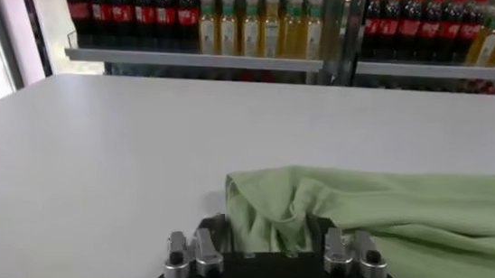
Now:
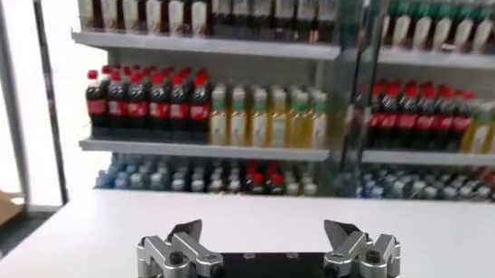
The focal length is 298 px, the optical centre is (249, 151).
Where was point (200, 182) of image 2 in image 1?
hidden
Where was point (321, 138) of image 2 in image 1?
[315, 47]
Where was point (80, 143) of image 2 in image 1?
[66, 51]
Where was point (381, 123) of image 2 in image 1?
[381, 30]
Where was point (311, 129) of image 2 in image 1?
[305, 36]
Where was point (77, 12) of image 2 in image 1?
out of view
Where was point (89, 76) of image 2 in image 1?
out of view
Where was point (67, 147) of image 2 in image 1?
[62, 67]
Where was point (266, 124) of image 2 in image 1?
[258, 30]
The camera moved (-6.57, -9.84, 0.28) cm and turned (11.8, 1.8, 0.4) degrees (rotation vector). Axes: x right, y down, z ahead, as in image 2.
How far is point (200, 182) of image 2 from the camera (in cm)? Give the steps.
Match in image 1: hidden, so can't triangulate
Depth by eye ≈ 114.6 cm
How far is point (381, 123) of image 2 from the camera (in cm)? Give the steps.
Match in image 1: (381, 30)
Lens distortion: small
With the camera's turn undone = (381, 30) rotated by (-11.8, -1.8, -0.4) degrees = (362, 97)
Parallax in y = 97 - 123 = -26 px
Pixels from centre = 97 - 151 = -54 px
Depth = (focal length × move down - pixels from centre × move ahead) / parallax = (298 × (-9.84) - (-54) × 0.28) / (-26) = (-2932.32 - (-15.12)) / (-26) = -2917.2 / (-26) = 112.2 cm
